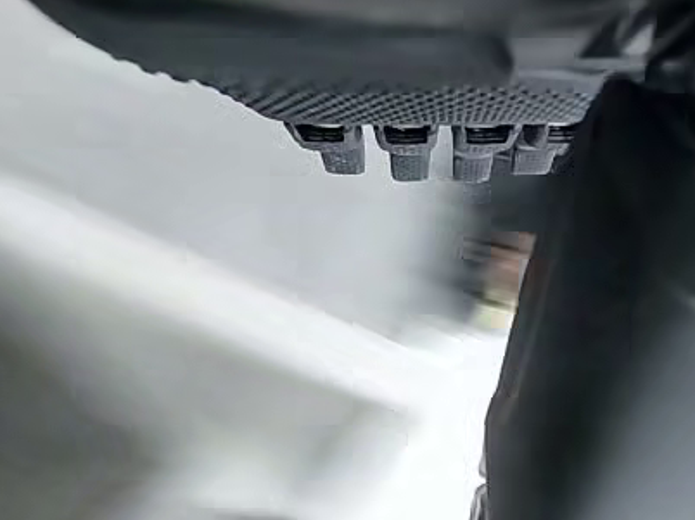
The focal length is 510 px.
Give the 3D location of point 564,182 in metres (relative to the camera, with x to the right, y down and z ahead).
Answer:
(0.026, -0.009, 0.057)

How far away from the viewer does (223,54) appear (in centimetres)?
6.2

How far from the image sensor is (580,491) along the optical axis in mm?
57

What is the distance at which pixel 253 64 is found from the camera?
0.064 metres

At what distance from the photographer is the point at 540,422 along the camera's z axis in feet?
0.202

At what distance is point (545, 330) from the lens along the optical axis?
0.199ft

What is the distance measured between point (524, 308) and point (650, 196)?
0.026 metres

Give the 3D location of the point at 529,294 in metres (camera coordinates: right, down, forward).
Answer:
(0.024, 0.005, 0.066)

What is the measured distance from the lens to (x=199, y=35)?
2.31 inches

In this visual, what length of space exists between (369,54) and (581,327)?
0.039 m

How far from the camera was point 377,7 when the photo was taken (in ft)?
0.168

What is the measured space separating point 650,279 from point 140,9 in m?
0.058

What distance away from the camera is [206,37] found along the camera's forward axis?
5.9 centimetres

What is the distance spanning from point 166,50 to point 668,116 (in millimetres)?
55

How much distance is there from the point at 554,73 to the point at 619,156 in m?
0.012

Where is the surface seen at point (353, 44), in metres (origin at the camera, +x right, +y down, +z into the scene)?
(0.001, -0.023, 0.056)

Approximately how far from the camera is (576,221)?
0.055 m
